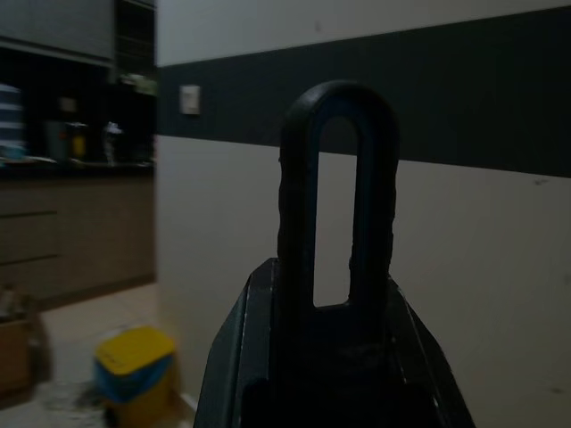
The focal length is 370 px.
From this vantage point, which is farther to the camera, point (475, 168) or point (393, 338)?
point (475, 168)

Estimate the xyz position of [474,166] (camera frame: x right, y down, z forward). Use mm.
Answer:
(298, -77, 593)

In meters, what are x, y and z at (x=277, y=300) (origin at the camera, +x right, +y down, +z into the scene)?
(-0.003, 0.019, 0.079)

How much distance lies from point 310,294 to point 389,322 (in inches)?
0.80

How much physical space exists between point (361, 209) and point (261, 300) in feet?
0.102

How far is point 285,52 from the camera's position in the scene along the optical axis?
2.754ft

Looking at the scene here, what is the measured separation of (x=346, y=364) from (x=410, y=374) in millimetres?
13

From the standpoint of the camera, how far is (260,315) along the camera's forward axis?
0.262ft

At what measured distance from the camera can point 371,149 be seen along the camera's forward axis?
7.4 cm

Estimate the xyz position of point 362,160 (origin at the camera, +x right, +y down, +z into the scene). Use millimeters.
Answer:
(15, -11, 75)

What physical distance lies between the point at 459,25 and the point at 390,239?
64.7cm

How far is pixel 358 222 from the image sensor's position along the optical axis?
0.076m

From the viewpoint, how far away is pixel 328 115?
6.9 cm

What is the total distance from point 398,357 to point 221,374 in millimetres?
35

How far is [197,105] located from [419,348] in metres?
1.099

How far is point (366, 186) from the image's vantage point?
0.247 feet

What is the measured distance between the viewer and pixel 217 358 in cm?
7.1

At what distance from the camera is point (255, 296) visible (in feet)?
0.280

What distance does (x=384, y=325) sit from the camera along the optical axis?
0.079 m

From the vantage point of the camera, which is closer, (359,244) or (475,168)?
(359,244)
